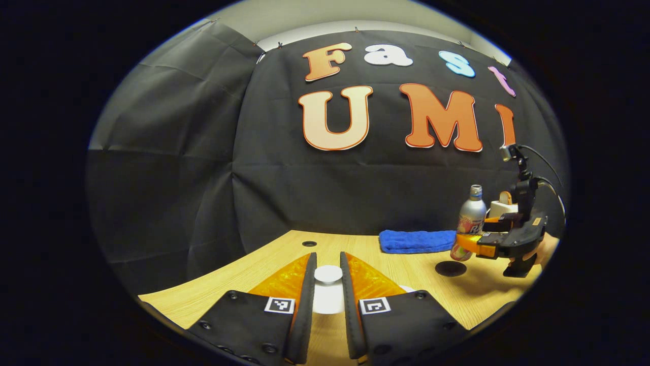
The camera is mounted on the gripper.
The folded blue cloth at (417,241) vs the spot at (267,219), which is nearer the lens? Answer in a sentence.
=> Between the folded blue cloth at (417,241) and the spot at (267,219), the one closer to the camera is the folded blue cloth at (417,241).
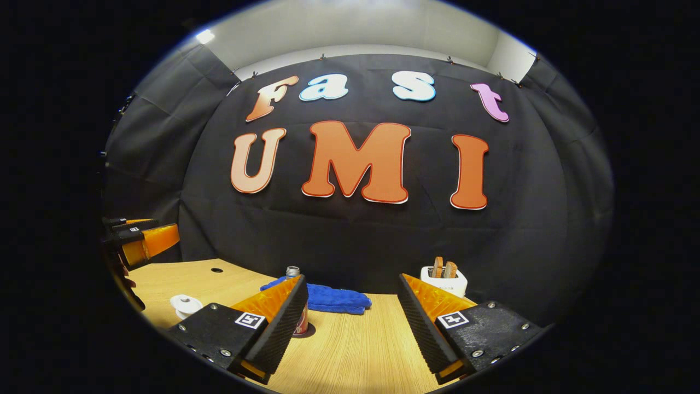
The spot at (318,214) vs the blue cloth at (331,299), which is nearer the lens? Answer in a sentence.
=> Between the spot at (318,214) and the blue cloth at (331,299), the one closer to the camera is the blue cloth at (331,299).
